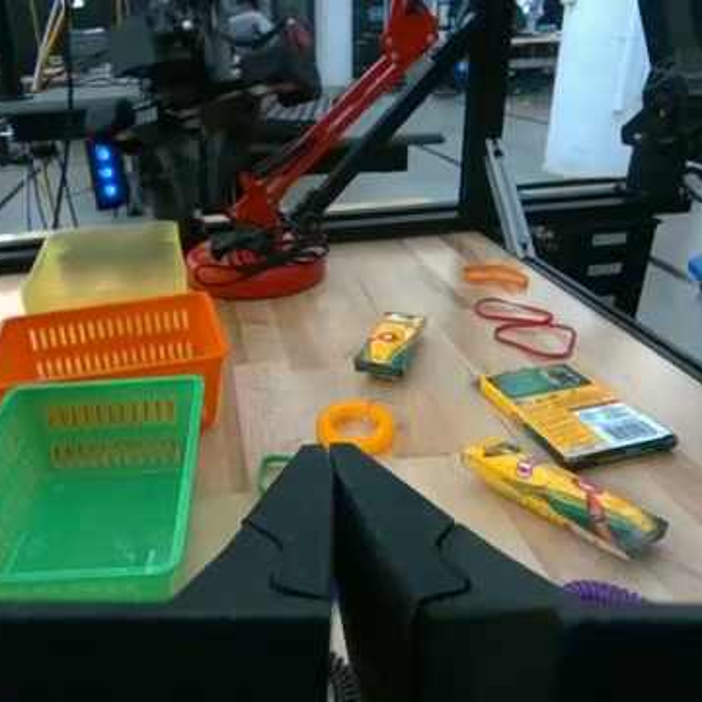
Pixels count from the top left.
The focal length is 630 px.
The displacement taking the orange tray @ (147, 338) to the yellow crayon box @ (615, 525), expressed in the camera's left/right, up/down and forward/back, is 253 millimetres to the right, 92 millimetres down and 188 millimetres back.
If the yellow crayon box @ (615, 525) were picked up and set down at the green tray @ (57, 519), it would have traveled across the image to the left.
Vertical direction of the green tray @ (57, 519) from the orange tray @ (147, 338) in the frame: down
